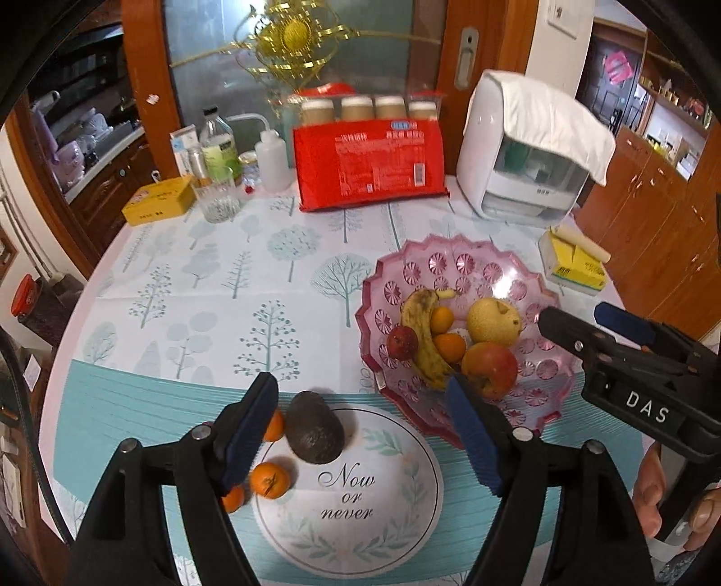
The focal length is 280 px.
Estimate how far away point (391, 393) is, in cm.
23.7
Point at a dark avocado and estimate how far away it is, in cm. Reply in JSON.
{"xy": [312, 428], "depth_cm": 23.2}
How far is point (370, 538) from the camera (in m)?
0.21
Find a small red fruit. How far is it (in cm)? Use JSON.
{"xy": [400, 342], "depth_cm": 26.8}
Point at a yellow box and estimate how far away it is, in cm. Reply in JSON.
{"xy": [157, 200], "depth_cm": 44.7}
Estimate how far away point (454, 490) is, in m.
0.24
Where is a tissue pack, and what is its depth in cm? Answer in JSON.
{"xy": [575, 261], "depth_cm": 37.4}
